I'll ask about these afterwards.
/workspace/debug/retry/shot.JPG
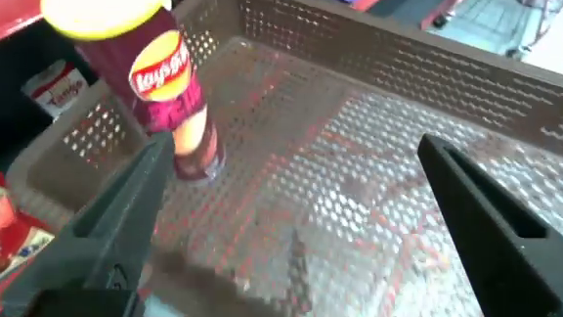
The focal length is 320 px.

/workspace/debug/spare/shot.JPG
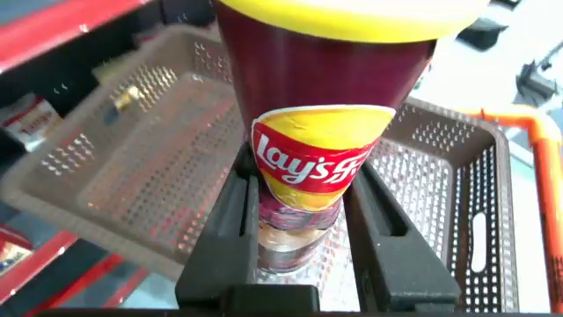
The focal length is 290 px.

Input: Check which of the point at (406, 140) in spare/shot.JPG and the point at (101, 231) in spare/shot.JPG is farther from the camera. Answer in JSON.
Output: {"result": "point at (406, 140) in spare/shot.JPG"}
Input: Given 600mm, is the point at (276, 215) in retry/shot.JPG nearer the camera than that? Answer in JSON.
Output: {"result": true}
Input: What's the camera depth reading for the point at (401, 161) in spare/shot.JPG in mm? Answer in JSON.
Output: {"result_mm": 457}
